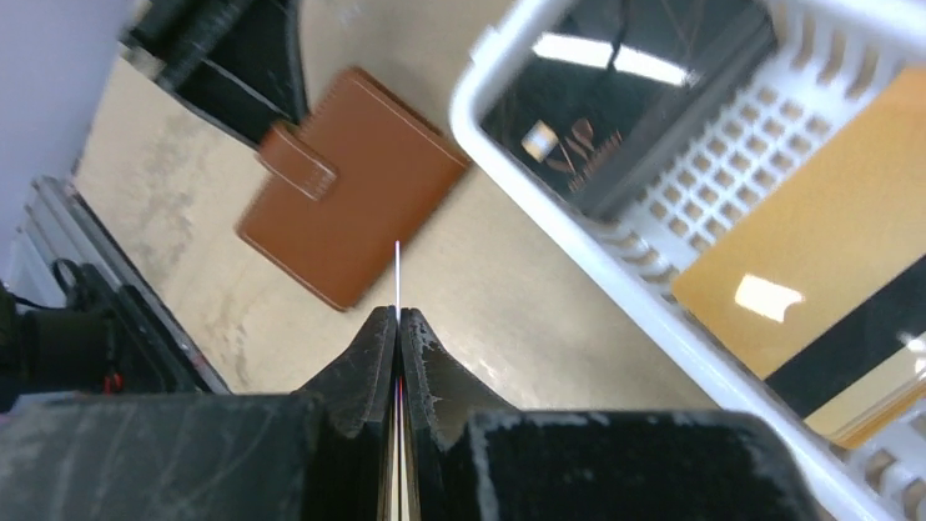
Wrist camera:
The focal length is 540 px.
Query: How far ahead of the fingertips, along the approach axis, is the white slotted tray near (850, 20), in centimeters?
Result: around 5.8 cm
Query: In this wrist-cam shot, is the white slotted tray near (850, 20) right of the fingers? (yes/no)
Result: yes
